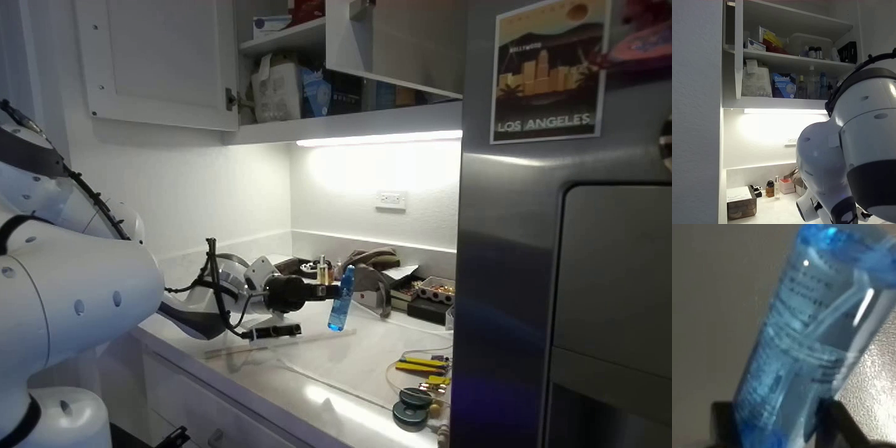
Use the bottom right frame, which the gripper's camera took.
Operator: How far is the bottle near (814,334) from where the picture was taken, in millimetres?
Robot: 138 mm.
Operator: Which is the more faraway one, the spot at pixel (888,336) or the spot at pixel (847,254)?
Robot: The spot at pixel (888,336).
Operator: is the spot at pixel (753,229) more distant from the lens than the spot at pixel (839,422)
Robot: Yes.
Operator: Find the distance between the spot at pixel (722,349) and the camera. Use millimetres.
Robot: 445 mm.
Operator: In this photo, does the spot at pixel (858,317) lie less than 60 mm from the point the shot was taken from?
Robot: No.
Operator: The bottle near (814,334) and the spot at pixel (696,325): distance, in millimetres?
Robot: 308 mm.
